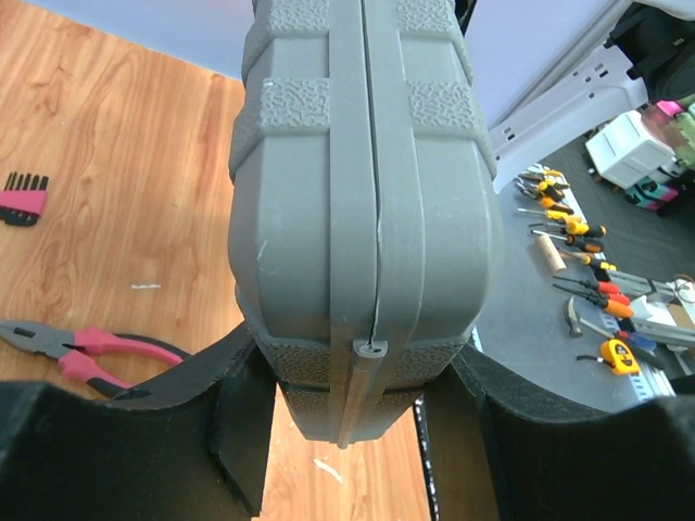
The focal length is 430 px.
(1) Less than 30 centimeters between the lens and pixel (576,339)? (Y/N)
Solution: N.
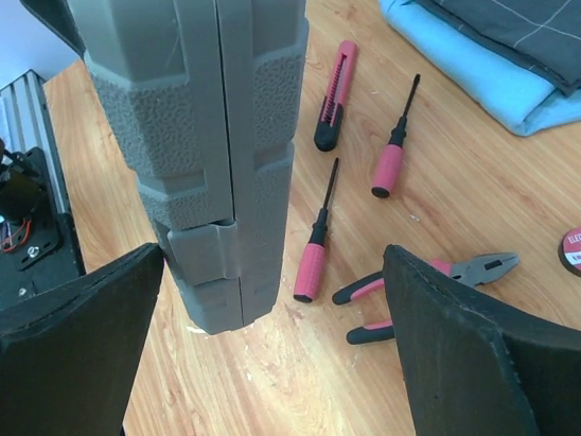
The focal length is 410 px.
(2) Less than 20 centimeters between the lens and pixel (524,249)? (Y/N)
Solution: N.
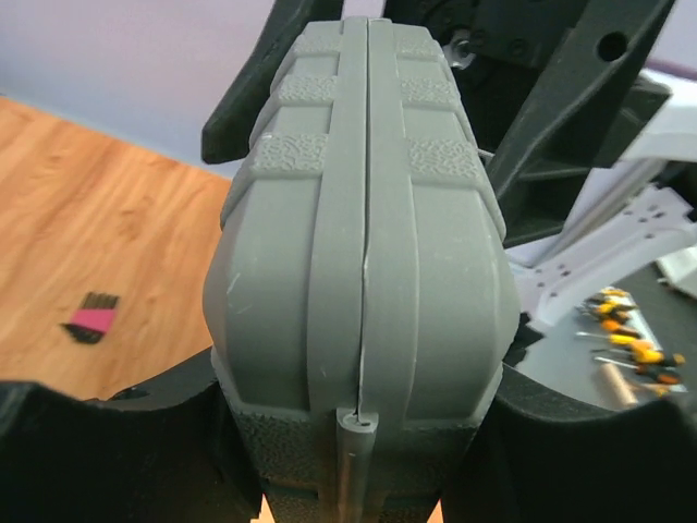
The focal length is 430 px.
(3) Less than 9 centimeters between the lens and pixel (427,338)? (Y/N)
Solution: Y.
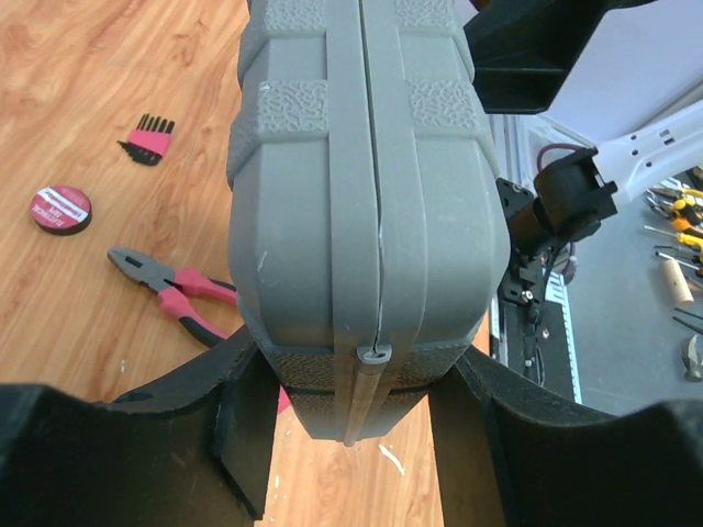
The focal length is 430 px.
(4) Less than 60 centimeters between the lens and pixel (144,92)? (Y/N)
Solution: Y.
